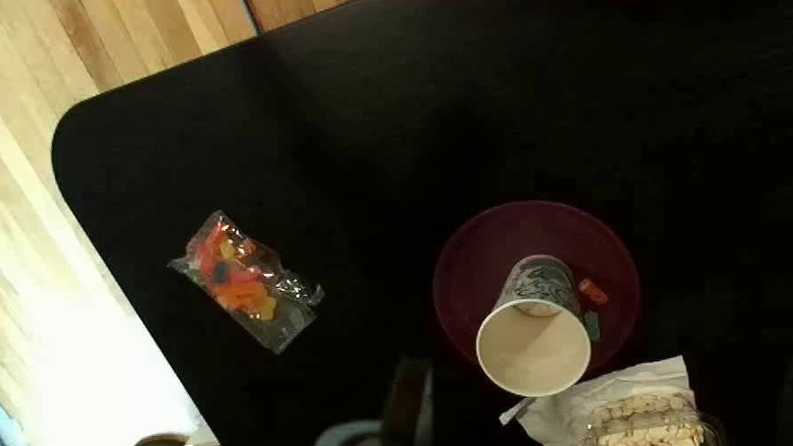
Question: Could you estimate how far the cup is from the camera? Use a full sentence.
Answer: From where the picture was taken, the cup is about 59.1 centimeters away.

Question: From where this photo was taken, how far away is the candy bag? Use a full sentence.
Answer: The candy bag lies at roughly 62.6 centimeters from the camera.

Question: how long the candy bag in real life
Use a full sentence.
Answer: The length of the candy bag is about 13.4 centimeters.

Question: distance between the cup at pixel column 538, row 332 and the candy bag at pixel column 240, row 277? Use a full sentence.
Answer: The direct distance between the cup and the candy bag works out to 28.8 centimeters.

